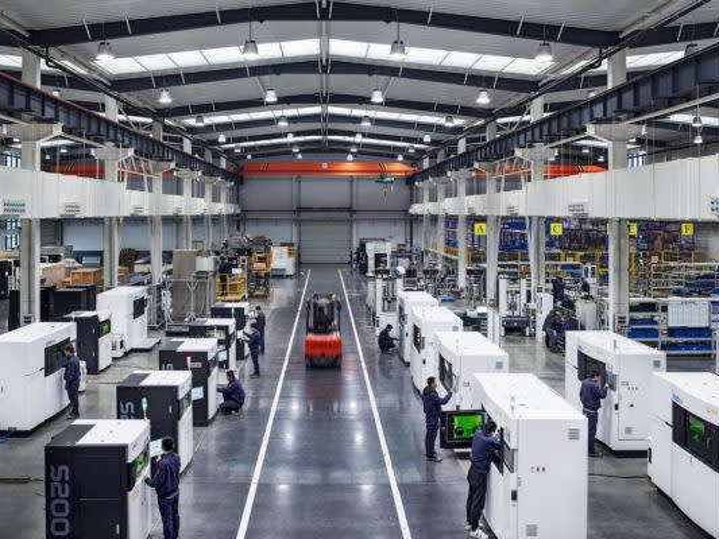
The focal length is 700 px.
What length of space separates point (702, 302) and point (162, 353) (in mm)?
15826

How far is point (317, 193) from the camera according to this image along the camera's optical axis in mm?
56810

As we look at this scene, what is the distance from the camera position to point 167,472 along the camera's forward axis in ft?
28.0

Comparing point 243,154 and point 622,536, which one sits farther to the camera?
point 243,154

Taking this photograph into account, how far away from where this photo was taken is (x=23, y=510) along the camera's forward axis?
387 inches

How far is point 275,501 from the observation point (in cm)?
1026

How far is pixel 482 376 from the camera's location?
1096cm

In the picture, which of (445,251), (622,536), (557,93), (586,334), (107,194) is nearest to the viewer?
(622,536)

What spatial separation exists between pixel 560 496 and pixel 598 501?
2339 mm

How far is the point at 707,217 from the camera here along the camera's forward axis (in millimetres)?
11835

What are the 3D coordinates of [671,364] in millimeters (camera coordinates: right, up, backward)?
(8936, -2732, -20412)

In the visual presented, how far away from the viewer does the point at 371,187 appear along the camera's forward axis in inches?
2226

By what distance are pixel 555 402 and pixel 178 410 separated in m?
5.88

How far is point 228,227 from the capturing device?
56025 millimetres

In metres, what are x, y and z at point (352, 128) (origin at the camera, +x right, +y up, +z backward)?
(-0.39, 7.82, -38.61)

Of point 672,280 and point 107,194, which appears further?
point 672,280

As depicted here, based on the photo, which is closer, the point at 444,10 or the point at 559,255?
the point at 444,10

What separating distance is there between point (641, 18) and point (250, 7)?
9.15 m

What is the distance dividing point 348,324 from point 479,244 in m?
15.8

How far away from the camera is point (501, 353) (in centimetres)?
1303

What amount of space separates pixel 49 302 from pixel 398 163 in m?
34.3

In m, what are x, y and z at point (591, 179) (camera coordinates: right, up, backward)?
(5.61, 2.17, -17.12)

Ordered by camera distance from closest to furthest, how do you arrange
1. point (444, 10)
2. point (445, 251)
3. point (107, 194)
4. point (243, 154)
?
point (444, 10)
point (107, 194)
point (445, 251)
point (243, 154)
